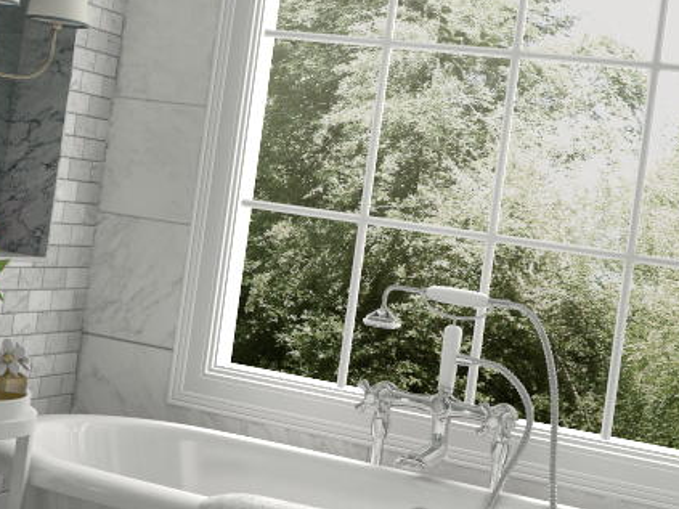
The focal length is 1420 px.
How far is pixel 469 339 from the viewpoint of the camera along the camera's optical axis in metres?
9.28

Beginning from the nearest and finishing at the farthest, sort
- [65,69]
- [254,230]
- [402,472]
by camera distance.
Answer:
[402,472]
[65,69]
[254,230]

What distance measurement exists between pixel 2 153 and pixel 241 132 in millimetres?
727

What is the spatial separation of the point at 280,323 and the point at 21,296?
18.6ft

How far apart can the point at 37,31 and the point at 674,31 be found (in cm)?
557

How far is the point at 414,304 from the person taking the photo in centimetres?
941

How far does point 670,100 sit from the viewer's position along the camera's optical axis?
888 centimetres

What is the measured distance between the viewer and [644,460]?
388cm

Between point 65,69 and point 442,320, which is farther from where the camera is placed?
point 442,320

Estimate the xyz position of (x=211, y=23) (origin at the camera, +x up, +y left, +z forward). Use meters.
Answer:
(0.71, 0.39, 4.32)

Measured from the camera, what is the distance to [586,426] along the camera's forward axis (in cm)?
904

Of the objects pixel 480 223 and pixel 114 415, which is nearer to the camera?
pixel 114 415

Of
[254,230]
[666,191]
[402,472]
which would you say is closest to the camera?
[402,472]

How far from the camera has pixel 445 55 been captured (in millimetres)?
9353

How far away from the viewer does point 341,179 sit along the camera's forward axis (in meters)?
9.59

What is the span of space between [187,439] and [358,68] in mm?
5853

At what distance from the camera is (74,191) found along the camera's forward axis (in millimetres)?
4291

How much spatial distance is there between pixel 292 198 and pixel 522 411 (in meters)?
2.07

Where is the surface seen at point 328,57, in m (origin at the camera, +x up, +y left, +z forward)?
(1.34, 0.08, 9.63)

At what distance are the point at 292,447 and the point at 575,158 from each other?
18.0 ft

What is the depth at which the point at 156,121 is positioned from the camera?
14.4 feet

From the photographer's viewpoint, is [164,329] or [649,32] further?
[649,32]

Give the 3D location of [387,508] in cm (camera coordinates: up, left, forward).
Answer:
(-67, -12, 381)
